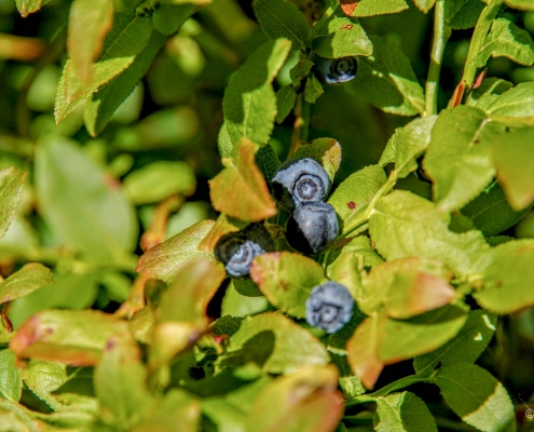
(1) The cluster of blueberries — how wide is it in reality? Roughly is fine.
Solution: 18 mm
